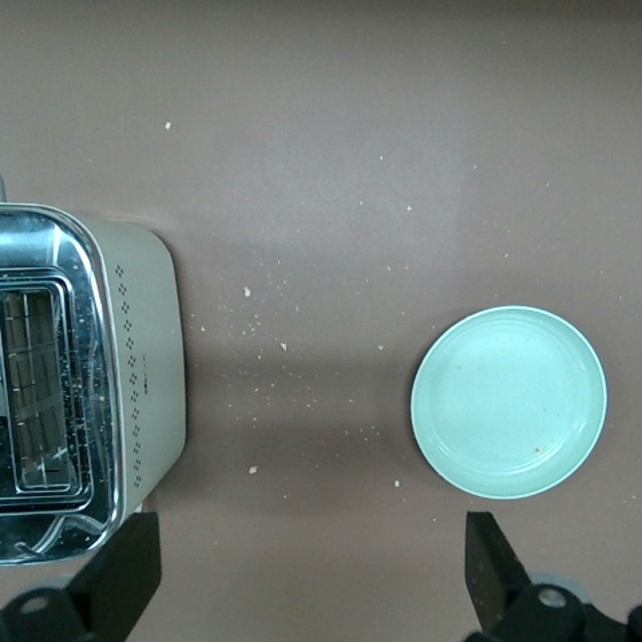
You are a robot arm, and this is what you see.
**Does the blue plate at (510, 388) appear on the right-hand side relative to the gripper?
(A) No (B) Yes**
B

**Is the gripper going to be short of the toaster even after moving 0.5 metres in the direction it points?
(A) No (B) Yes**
A

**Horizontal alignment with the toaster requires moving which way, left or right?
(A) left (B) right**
A

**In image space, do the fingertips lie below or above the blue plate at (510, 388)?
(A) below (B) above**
A

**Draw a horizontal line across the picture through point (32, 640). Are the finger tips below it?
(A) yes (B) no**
B

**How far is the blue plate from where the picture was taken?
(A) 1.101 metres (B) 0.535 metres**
B

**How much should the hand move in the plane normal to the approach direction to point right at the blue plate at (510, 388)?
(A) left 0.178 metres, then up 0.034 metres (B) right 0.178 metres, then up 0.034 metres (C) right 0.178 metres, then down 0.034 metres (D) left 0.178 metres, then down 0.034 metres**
C

